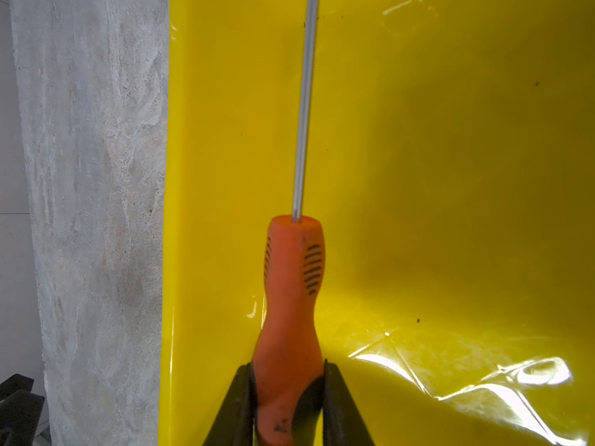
wrist-cam TCP alignment to the bin at (497, 140) (inches; count left and up as positive): [-3, +3]
depth to the screwdriver at (290, 294) (inches): 3
Cam view up-or-down from the gripper axis for the screwdriver at (290, 294): up
remaining stroke from the jaw tips to the bin at (497, 140) (inches): 2
